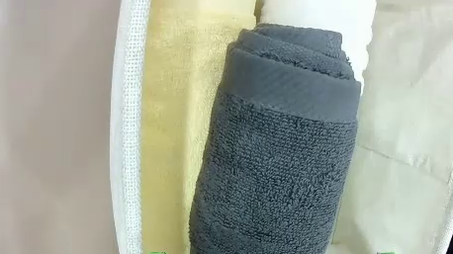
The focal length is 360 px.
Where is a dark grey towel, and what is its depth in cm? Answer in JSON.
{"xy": [273, 186], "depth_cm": 17.0}
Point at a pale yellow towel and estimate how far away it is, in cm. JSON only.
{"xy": [175, 79], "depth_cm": 19.4}
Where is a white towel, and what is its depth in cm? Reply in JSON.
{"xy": [317, 9], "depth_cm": 21.5}
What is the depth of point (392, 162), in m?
0.30
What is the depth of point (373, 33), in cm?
30.4
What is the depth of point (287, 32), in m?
0.17
